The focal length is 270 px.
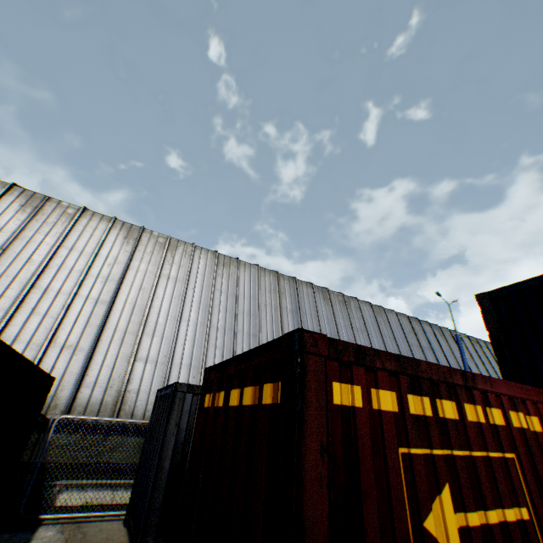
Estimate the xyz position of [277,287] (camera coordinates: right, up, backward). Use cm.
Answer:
(36, -102, -1762)

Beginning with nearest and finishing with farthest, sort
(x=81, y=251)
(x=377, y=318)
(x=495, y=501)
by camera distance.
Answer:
1. (x=495, y=501)
2. (x=81, y=251)
3. (x=377, y=318)

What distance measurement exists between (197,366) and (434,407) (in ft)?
35.7

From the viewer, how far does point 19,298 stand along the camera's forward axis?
1024cm

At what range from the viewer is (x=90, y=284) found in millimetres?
11852

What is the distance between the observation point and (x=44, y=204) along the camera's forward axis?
13.1 metres

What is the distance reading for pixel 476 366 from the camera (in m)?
24.2

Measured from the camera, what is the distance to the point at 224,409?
124 inches

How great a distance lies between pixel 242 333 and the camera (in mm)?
14219

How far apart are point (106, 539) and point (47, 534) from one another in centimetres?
127

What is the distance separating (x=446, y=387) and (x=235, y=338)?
11601 mm

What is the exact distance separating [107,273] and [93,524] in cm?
915

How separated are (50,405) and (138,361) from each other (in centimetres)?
290

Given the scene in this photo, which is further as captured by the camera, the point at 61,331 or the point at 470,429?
the point at 61,331

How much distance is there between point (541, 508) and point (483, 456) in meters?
0.91

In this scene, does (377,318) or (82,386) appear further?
(377,318)

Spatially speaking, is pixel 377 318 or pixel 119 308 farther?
pixel 377 318

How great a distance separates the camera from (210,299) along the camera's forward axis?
14.4 meters

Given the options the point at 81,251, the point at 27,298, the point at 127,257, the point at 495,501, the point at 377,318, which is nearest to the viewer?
the point at 495,501

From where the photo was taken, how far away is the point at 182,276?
14.5m

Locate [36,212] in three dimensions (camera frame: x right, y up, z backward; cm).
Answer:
(-1090, 274, -1262)

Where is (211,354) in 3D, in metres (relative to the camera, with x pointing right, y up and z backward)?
(-2.80, -3.87, -12.69)

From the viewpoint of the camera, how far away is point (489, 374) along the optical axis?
24.6m
